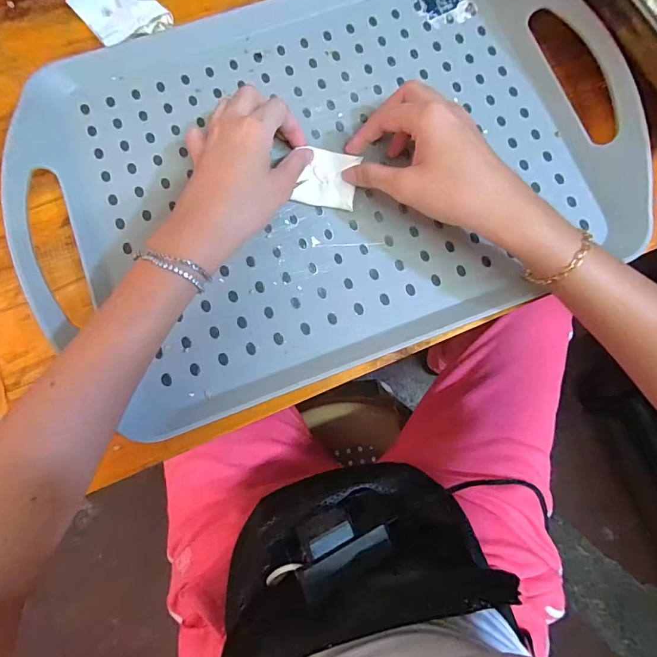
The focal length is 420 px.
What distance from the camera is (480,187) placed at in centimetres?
25.3

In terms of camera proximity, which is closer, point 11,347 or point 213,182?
point 213,182

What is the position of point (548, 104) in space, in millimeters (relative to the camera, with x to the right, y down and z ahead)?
(179, -183, 336)

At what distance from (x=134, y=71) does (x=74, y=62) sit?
0.05m

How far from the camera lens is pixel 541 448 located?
1.625 feet

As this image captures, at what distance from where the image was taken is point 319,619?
1.048 feet

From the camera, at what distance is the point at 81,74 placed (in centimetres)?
32.3

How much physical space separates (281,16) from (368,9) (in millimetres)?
75

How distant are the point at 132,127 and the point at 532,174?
1.060ft

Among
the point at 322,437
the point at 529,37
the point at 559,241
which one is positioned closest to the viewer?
the point at 559,241

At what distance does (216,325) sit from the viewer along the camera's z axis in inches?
12.08

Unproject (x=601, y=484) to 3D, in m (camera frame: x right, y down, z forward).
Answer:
(0.651, 0.370, 1.055)

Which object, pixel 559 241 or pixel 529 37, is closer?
pixel 559 241

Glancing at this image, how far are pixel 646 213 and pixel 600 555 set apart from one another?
38.64 inches

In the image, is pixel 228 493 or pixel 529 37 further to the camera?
pixel 228 493

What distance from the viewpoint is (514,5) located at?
1.107 feet

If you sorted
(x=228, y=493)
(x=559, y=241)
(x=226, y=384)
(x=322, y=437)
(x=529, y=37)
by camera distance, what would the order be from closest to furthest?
(x=559, y=241) < (x=226, y=384) < (x=529, y=37) < (x=228, y=493) < (x=322, y=437)

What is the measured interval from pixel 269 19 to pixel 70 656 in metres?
1.22

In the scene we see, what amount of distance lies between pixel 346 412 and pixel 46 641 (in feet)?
2.83

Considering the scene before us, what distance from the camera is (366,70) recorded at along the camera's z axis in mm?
340

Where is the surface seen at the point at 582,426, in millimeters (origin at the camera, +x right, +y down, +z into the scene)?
(616, 235, 1063)

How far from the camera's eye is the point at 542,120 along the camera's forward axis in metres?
0.34

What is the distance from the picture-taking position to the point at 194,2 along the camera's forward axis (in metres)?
0.34
